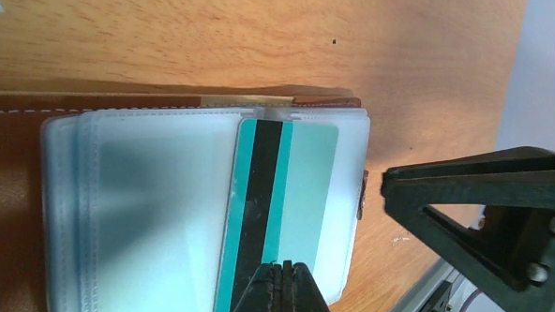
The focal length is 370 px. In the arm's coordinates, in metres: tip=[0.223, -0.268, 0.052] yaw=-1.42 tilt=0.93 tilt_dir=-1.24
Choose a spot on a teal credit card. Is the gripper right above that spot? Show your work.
Teal credit card: pixel (284, 158)
Spot straight below the gripper: (203, 244)
Gap right in the image ≈ 0.038 m
Gap up in the image ≈ 0.018 m
Image right, in the arm's axes = (cos(yaw), sin(yaw)) = (cos(-1.42), sin(-1.42)) = (0.150, -0.989)
Image up, in the arm's axes = (-sin(yaw), cos(yaw)) = (0.989, 0.150)
Move = gap right * image right + gap up * image up = 0.038 * (0.150, -0.989) + 0.018 * (0.989, 0.150) = (0.024, -0.035) m
Target = tip + move = (0.223, -0.268) + (0.024, -0.035) = (0.247, -0.303) m
Length of the move = sqrt(0.024^2 + (-0.035)^2) = 0.042 m
Lined up (within 0.02 m)? 0.042 >= 0.02, so no
